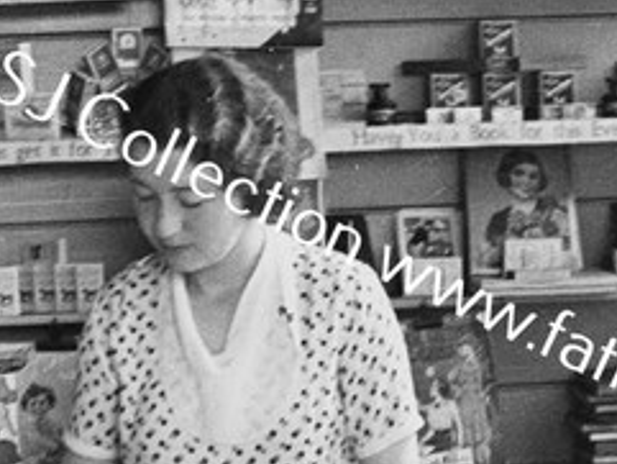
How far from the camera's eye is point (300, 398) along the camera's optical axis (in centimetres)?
220

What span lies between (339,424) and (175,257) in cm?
34

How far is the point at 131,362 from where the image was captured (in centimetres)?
222

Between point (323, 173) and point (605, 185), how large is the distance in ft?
2.23

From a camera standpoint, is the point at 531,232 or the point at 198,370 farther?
the point at 531,232

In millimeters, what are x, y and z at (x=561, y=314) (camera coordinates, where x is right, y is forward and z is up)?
(591, 3514, -191)

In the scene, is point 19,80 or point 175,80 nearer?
point 175,80

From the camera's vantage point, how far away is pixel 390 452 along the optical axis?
221cm

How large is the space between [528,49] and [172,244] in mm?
1671

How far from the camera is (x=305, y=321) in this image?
7.24ft

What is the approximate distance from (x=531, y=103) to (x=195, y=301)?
4.91 feet

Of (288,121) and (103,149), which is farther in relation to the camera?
(103,149)

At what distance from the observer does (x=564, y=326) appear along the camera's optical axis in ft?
11.7

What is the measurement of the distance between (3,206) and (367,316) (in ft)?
5.02

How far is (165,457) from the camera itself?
221 centimetres

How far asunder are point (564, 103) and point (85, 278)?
118 cm

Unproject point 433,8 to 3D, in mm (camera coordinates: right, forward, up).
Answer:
(298, 3590, 529)

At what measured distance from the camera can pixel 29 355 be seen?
3442mm

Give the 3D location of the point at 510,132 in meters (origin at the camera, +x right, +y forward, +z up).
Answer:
(0.44, 3.27, 0.22)

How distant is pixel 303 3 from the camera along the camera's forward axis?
345cm

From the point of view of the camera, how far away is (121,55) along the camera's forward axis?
11.4ft
